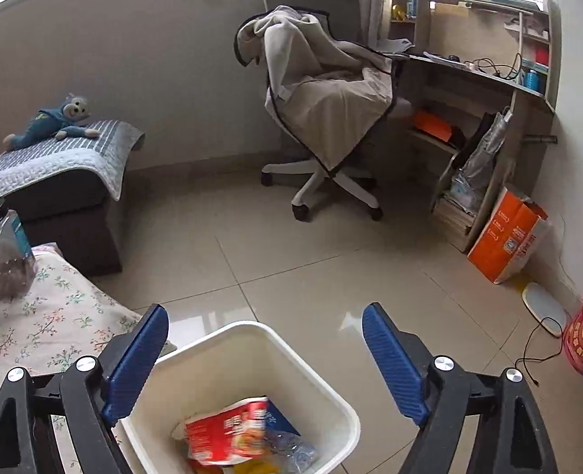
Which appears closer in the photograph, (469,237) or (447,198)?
(469,237)

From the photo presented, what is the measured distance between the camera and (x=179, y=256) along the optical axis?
32.45 inches

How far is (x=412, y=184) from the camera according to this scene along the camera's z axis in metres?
1.498

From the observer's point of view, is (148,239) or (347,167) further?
(347,167)

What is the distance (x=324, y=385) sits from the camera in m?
0.283

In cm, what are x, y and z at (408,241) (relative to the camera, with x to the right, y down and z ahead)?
(46.3, 1.7, 102.4)

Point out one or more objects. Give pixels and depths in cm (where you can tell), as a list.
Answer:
- office chair (316, 182): 111.4 cm
- bin (311, 377): 29.3 cm
- orange box (504, 242): 79.4 cm
- red instant-noodle cup (226, 433)
- desk (481, 76)

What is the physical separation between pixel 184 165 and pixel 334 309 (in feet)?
3.192

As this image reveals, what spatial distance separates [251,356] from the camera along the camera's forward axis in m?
0.365

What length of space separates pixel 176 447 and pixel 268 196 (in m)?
1.012

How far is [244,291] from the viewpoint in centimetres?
74.4

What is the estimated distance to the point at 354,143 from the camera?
804mm

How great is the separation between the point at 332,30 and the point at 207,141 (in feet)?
2.661

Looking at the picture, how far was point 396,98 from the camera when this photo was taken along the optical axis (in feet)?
2.760

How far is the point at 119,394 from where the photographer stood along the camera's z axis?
0.199 ft

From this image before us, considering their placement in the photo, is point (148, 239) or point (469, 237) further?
point (469, 237)

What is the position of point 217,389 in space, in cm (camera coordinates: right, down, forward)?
(-11.1, 23.8, 37.3)

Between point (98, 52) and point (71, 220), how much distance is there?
0.776m
